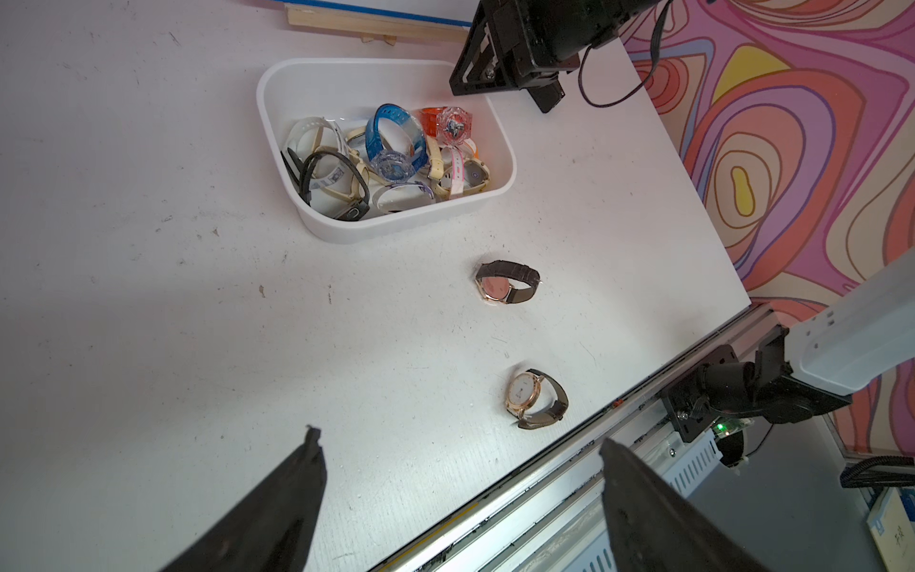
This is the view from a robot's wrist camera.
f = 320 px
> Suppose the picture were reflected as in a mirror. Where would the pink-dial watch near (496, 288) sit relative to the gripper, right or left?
left
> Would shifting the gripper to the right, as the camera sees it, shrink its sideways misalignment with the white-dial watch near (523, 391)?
yes
